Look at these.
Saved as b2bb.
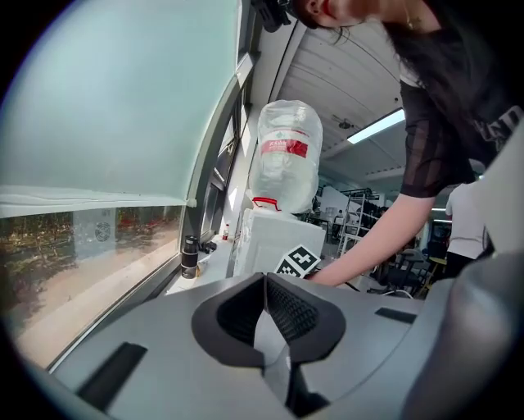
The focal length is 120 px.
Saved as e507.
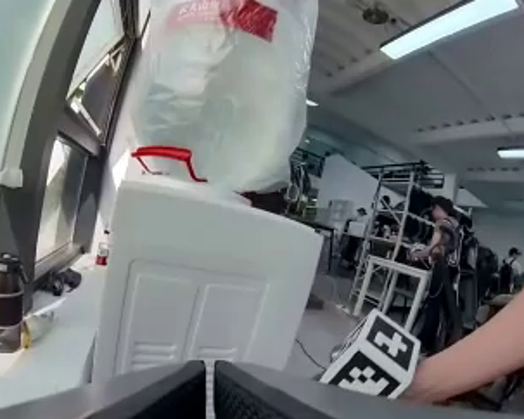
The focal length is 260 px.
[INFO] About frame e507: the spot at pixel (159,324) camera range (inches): 10.4
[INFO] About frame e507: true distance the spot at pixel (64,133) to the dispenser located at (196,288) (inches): 37.0
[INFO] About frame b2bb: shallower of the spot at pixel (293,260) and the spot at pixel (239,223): spot at pixel (293,260)
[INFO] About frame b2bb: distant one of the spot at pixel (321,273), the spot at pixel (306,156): spot at pixel (306,156)
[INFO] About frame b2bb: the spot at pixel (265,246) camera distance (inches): 14.4
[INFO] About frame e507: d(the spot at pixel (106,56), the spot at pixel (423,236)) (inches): 166.3
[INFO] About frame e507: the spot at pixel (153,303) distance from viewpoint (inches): 10.2
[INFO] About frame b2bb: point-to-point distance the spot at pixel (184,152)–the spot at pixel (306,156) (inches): 25.1
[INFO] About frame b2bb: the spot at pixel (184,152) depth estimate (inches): 23.0
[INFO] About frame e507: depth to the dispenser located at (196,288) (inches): 11.1
